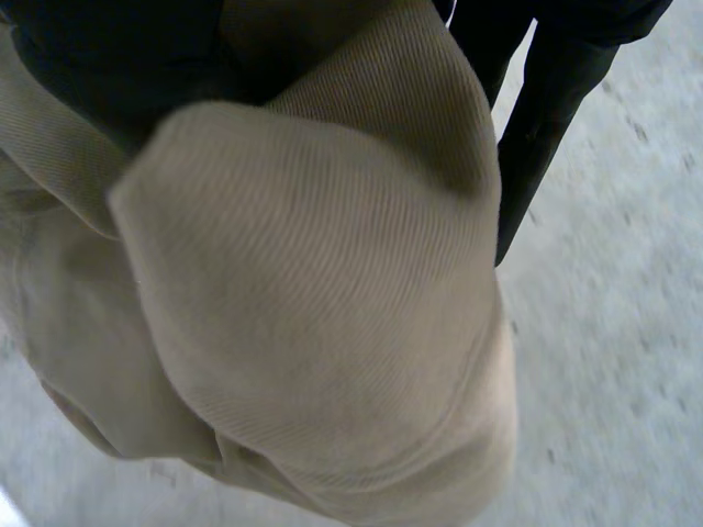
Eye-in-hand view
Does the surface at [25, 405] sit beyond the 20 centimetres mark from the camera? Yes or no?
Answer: yes
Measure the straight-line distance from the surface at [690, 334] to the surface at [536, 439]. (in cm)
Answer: approximately 22.2 centimetres
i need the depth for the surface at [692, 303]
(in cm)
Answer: approximately 49.6 centimetres
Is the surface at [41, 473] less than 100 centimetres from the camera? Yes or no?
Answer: yes
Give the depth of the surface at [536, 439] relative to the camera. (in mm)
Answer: approximately 440 millimetres
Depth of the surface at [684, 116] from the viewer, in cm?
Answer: approximately 58.7 centimetres
